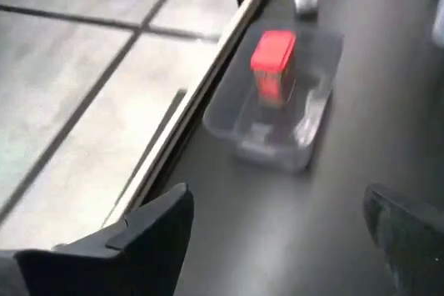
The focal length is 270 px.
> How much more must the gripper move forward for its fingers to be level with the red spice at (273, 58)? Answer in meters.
0.28
